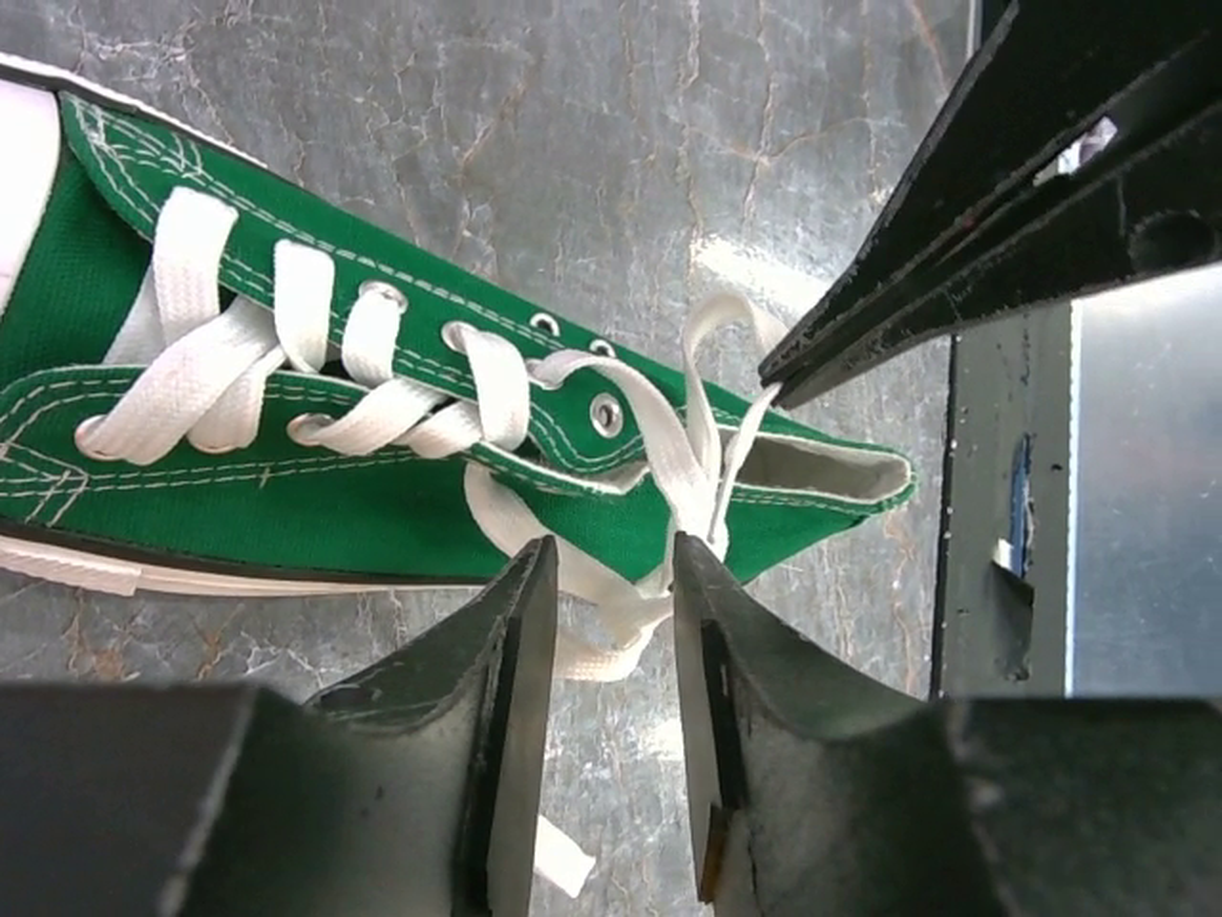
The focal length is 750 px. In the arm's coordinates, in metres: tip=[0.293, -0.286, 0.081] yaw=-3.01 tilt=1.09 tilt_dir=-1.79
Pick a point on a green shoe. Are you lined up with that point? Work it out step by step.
Green shoe: at (260, 400)
Spot straight below the gripper: (577, 554)
Offset right in the picture ≈ -0.063 m
Offset up in the picture ≈ 0.027 m
Picture right, in the arm's axes = (cos(yaw), sin(yaw)) = (cos(-3.01), sin(-3.01)) = (-0.991, -0.131)
Picture up, in the arm's axes = (-sin(yaw), cos(yaw)) = (0.131, -0.991)
Move = offset right * picture right + offset up * picture up = -0.063 * (-0.991, -0.131) + 0.027 * (0.131, -0.991) = (0.066, -0.019) m
New position = tip + move = (0.293, -0.286) + (0.066, -0.019) = (0.359, -0.305) m
Distance to move = sqrt(0.066^2 + (-0.019)^2) = 0.069 m
Lined up (within 0.02 m)? 0.069 >= 0.02, so no
